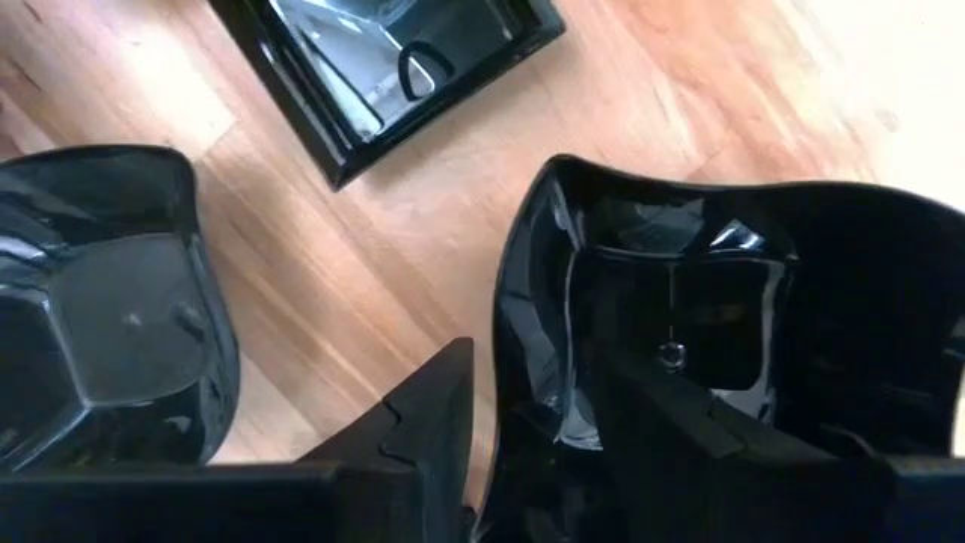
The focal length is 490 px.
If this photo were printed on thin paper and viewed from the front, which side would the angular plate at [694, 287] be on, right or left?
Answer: right
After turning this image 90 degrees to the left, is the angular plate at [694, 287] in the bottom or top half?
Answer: top
